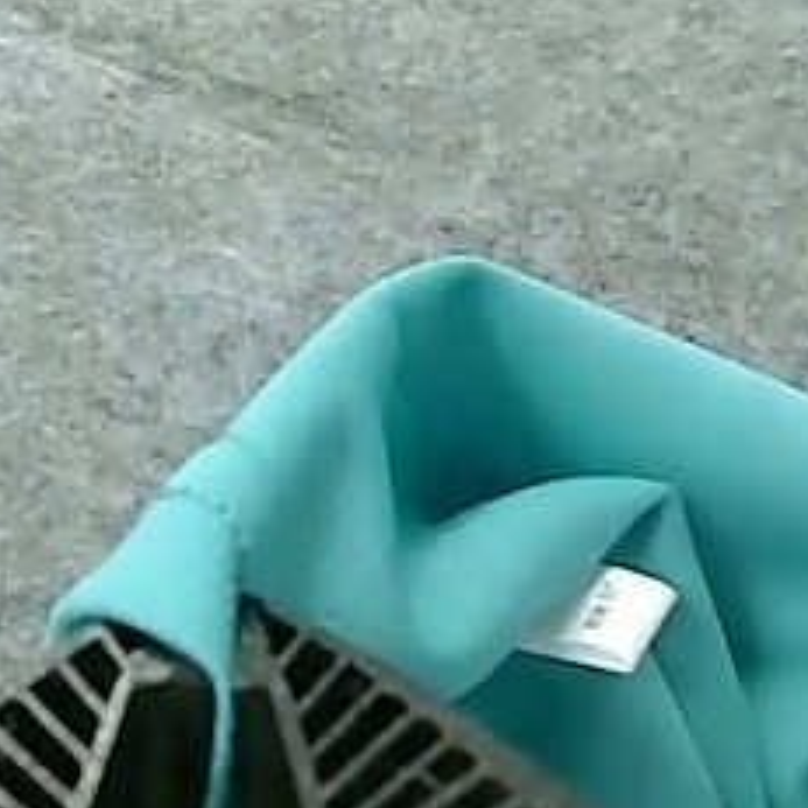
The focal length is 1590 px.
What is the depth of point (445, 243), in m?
0.25
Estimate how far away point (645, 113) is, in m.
0.26
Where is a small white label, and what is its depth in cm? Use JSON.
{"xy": [603, 624], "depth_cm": 17.4}
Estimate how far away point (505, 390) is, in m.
0.18
